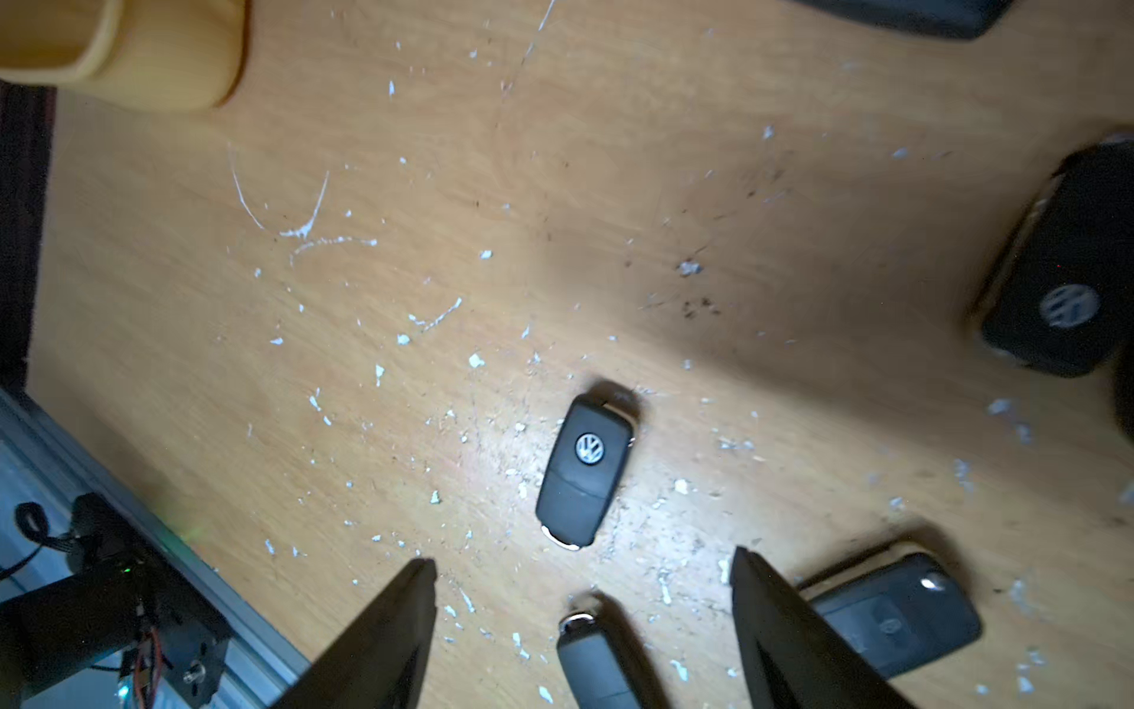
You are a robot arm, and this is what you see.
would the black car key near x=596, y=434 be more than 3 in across No
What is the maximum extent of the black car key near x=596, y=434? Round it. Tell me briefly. Maybe 3 in.
